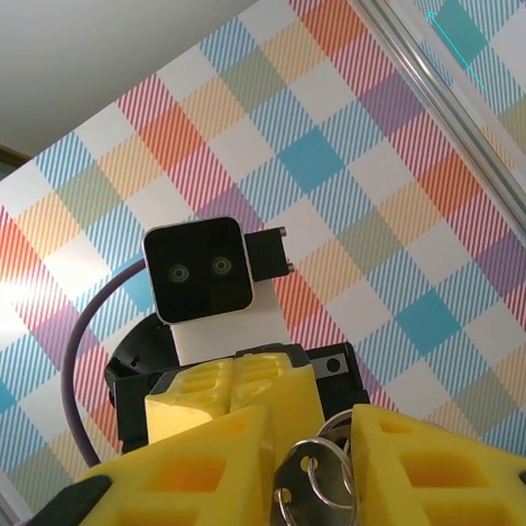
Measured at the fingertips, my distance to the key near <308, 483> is 0.024m.
